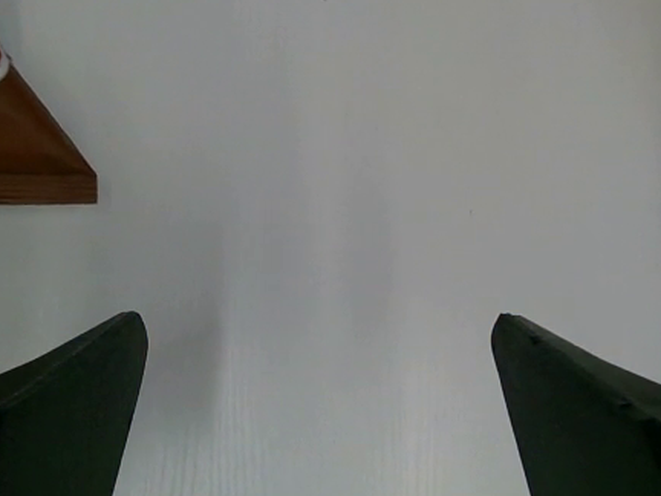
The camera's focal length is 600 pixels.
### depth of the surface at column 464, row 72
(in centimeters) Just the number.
37.0

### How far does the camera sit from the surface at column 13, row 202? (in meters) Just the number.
0.228

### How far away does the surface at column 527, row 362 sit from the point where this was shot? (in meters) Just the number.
0.128

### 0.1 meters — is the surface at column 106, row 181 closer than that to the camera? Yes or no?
no

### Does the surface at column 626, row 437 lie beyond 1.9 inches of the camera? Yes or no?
yes

